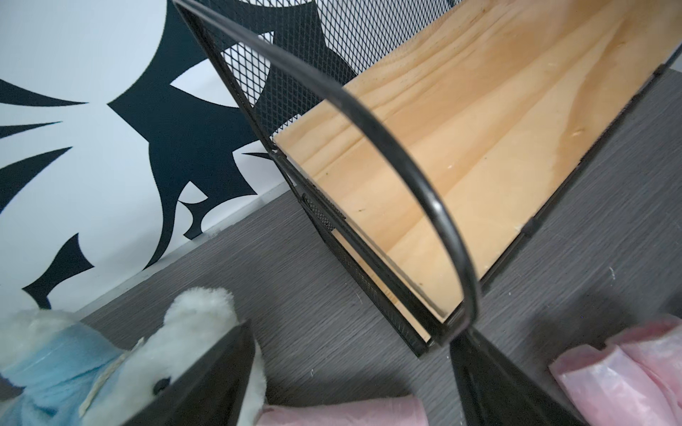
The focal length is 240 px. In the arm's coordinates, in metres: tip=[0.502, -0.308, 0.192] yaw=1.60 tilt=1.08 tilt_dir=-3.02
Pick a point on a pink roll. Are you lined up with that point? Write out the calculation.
Pink roll: at (391, 411)
Going straight down, the gripper lands at: (375, 363)
Offset right in the image ≈ 0.013 m
Offset up in the image ≈ -0.032 m
Image right, in the arm's axes = (cos(yaw), sin(yaw)) = (cos(1.60), sin(1.60)) = (-0.029, 1.000)
Image up, in the arm's axes = (-sin(yaw), cos(yaw)) = (-1.000, -0.029)
Move = offset right × image right + offset up × image up = 0.013 × (-0.029, 1.000) + (-0.032) × (-1.000, -0.029) = (0.032, 0.014) m
Goal = tip + move = (0.502, -0.308) + (0.032, 0.014) = (0.534, -0.294) m
Distance to move = √(0.032² + 0.014²) = 0.035 m
Lined up (within 0.02 m)? 0.035 ≥ 0.02, so no
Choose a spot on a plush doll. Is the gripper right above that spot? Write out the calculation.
Plush doll: at (86, 382)
Going straight down, the gripper lands at: (375, 363)
Offset right in the image ≈ -0.213 m
Offset up in the image ≈ -0.014 m
Image right, in the arm's axes = (cos(yaw), sin(yaw)) = (cos(1.60), sin(1.60)) = (-0.029, 1.000)
Image up, in the arm's axes = (-sin(yaw), cos(yaw)) = (-1.000, -0.029)
Move = offset right × image right + offset up × image up = -0.213 × (-0.029, 1.000) + (-0.014) × (-1.000, -0.029) = (0.020, -0.213) m
Goal = tip + move = (0.502, -0.308) + (0.020, -0.213) = (0.522, -0.521) m
Distance to move = √(0.020² + (-0.213)²) = 0.214 m
Lined up (within 0.02 m)? 0.214 ≥ 0.02, so no
